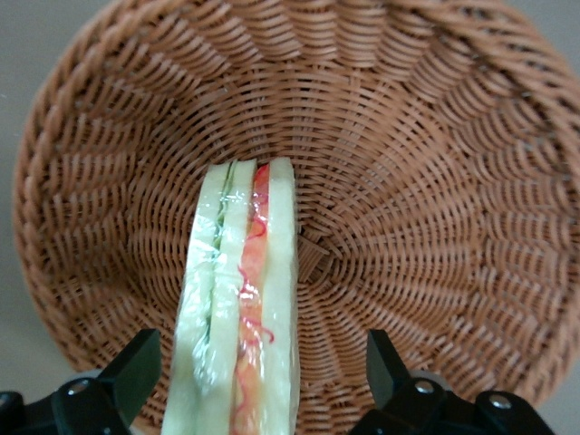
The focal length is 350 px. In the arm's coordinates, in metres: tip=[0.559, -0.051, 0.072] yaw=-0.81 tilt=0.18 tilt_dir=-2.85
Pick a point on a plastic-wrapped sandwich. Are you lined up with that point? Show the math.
Plastic-wrapped sandwich: at (234, 385)
Going straight down, the gripper lands at: (266, 334)
Error right in the image: about -0.009 m
Error up in the image: about -0.002 m
Image right, in the arm's axes = (cos(yaw), sin(yaw)) = (cos(-0.81), sin(-0.81)) = (0.689, -0.724)
Image up, in the arm's axes = (-sin(yaw), cos(yaw)) = (0.724, 0.689)
Move = error right * image right + error up * image up = -0.009 * (0.689, -0.724) + (-0.002) * (0.724, 0.689) = (-0.008, 0.005) m
Goal = tip + move = (0.559, -0.051) + (-0.008, 0.005) = (0.551, -0.046) m
Length of the move = sqrt((-0.008)^2 + 0.005^2) = 0.009 m
Lined up (within 0.02 m)? 0.009 < 0.02, so yes
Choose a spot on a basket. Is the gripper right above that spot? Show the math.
Basket: at (423, 117)
Going straight down, the gripper lands at: (266, 334)
Error right in the image: about 0.077 m
Error up in the image: about 0.095 m
Image right, in the arm's axes = (cos(yaw), sin(yaw)) = (cos(-0.81), sin(-0.81)) = (0.689, -0.724)
Image up, in the arm's axes = (-sin(yaw), cos(yaw)) = (0.724, 0.689)
Move = error right * image right + error up * image up = 0.077 * (0.689, -0.724) + 0.095 * (0.724, 0.689) = (0.122, 0.010) m
Goal = tip + move = (0.559, -0.051) + (0.122, 0.010) = (0.681, -0.041) m
Length of the move = sqrt(0.122^2 + 0.010^2) = 0.122 m
Lined up (within 0.02 m)? 0.122 >= 0.02, so no
